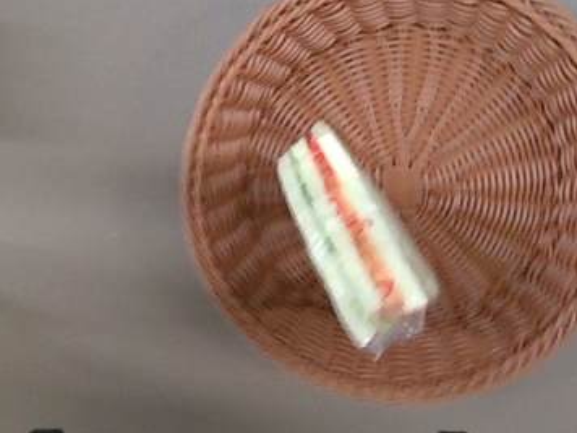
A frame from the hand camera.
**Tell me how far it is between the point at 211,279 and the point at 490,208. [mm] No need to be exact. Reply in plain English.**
Roughly 202 millimetres in a straight line.

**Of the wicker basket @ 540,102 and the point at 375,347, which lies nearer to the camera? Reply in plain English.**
That's the point at 375,347.

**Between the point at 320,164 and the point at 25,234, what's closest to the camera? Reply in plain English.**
Should be the point at 320,164.

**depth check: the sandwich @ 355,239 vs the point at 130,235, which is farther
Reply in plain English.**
The point at 130,235.

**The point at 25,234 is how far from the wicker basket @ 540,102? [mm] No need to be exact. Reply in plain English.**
It's about 397 millimetres.

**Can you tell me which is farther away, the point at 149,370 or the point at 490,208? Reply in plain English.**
I'd go with the point at 149,370.

